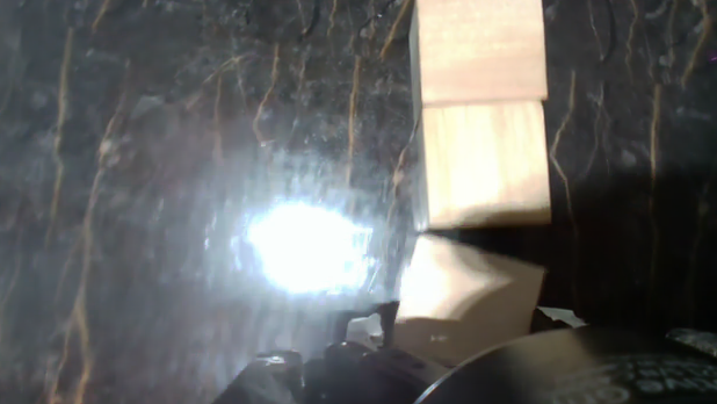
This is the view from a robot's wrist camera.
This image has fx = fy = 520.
### How far into the scene is the held block @ (469, 298), counting from the camera, in cm? Digits only.
18.9

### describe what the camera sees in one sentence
Three light wooden blocks sit in a column over a dark, veined surface with a bright glare spot, and dark gripper parts show along the bottom edge.

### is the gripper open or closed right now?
It looks partly open, with its jaws around something at the bottom of the view.

### depth of point (210, 319)
Answer in cm. Digits only.
25.8

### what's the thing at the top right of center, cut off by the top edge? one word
Block

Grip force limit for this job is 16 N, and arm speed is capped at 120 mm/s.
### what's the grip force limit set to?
The grip force limit is 16 N.

